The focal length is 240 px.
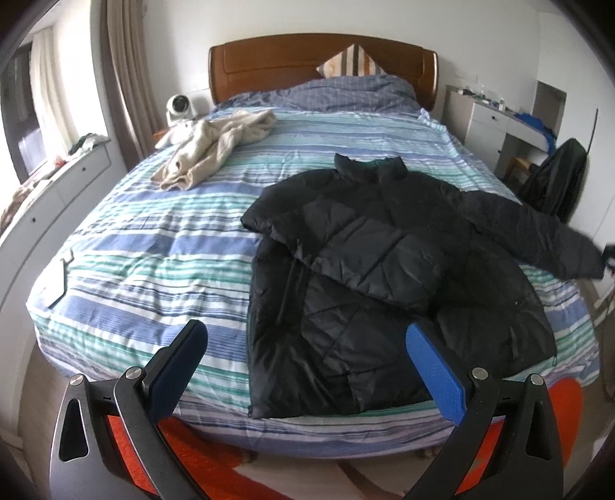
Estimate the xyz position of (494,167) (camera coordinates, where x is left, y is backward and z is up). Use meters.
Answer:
(-1.567, -1.400, 0.720)

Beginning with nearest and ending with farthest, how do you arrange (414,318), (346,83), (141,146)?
(414,318), (346,83), (141,146)

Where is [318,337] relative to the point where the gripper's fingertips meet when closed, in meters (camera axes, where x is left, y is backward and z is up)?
(-0.015, -0.128, -0.060)

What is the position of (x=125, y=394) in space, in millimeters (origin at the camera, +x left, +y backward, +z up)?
(59, -50, -46)

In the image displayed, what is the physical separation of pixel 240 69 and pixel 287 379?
1924 millimetres

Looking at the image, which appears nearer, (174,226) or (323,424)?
(323,424)

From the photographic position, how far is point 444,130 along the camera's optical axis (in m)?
1.002

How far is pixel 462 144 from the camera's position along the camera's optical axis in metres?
1.366

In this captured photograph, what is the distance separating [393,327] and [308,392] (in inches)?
4.80

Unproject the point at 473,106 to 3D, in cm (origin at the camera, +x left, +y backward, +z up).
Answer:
(-120.4, -111.5, 106.1)

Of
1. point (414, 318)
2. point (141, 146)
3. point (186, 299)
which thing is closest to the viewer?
point (414, 318)

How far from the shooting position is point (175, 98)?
4.595 feet

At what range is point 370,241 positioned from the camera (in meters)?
0.350

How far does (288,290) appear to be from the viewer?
309mm

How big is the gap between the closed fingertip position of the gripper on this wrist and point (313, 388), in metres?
0.123

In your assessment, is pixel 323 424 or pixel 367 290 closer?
pixel 323 424

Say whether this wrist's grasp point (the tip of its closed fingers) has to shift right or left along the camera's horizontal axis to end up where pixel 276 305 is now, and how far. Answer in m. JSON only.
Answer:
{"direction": "left", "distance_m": 0.036}

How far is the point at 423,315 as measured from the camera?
26.6 cm

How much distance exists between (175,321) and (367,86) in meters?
1.601

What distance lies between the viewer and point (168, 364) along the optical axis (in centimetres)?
7.1

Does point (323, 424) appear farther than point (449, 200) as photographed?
No

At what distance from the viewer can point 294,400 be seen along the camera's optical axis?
197 millimetres

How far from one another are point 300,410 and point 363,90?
1.620 m

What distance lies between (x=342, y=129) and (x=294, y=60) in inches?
37.09

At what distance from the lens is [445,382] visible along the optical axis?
0.065 meters

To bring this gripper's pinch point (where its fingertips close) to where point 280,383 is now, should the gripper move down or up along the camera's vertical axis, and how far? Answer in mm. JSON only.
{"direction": "down", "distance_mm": 92}

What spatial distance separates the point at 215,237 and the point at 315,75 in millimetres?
1574
